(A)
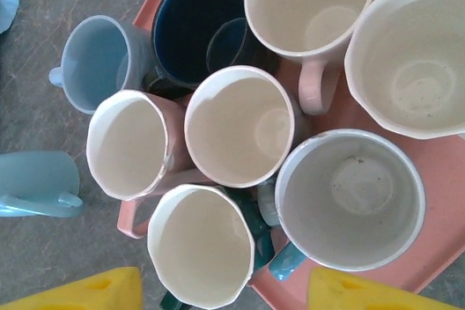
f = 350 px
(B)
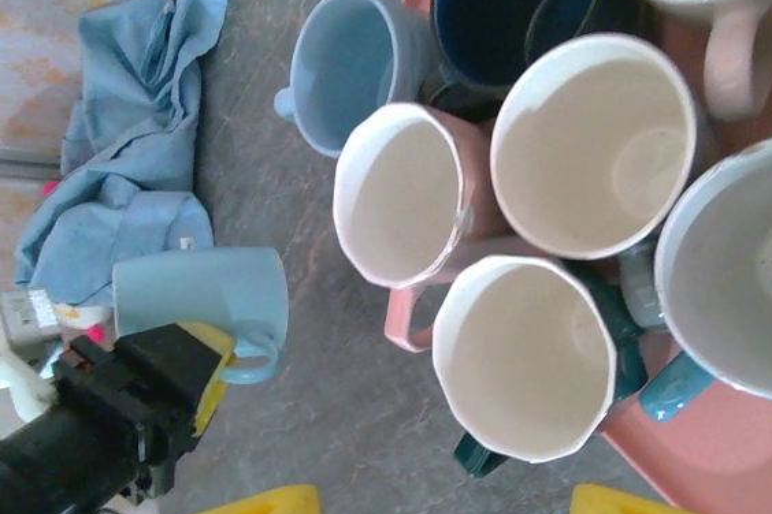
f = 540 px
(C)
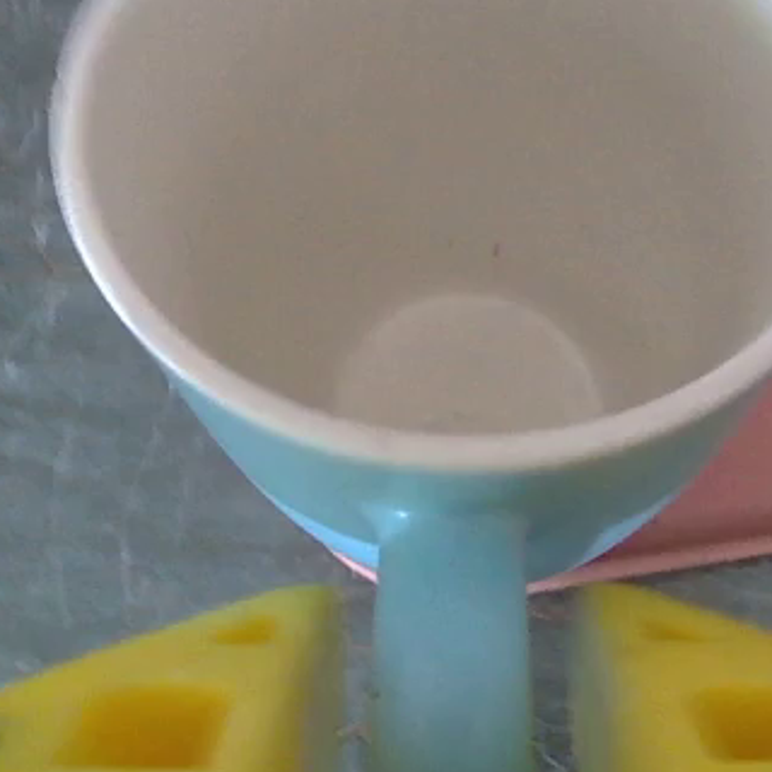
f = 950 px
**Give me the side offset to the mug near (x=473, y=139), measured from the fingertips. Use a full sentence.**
With respect to the gripper tips, the lateral displacement of the mug near (x=473, y=139) is 0.2 cm right.

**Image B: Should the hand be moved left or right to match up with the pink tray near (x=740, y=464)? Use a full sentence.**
Relative to the gripper, the pink tray near (x=740, y=464) is on the right.

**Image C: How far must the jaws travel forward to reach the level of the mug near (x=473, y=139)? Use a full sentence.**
The approach-axis offset between the TCP and the mug near (x=473, y=139) is 6.2 cm.

